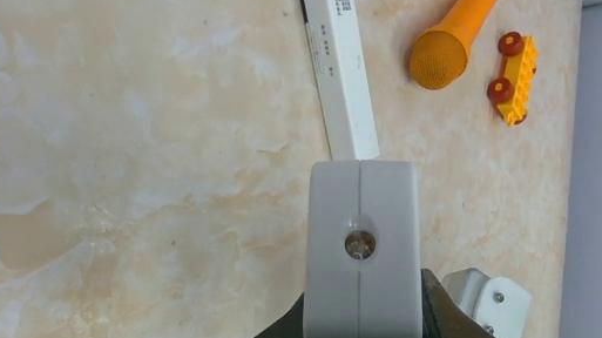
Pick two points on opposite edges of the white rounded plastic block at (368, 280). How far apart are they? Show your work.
Real size ≈ 2.1 cm
Edge pixels: (306, 280), (420, 280)
Size in pixels = 420 - 306 = 114 px
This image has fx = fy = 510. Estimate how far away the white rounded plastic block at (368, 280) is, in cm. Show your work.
Distance from the camera = focal length × real size / size in pixels = 510 × 2.1 / 114 = 9.4 cm
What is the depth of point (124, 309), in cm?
25.5
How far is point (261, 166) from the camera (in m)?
0.32
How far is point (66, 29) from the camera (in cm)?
22.7
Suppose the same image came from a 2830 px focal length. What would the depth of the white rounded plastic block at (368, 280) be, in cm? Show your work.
Distance from the camera = focal length × real size / size in pixels = 2830 × 2.1 / 114 = 52.1 cm
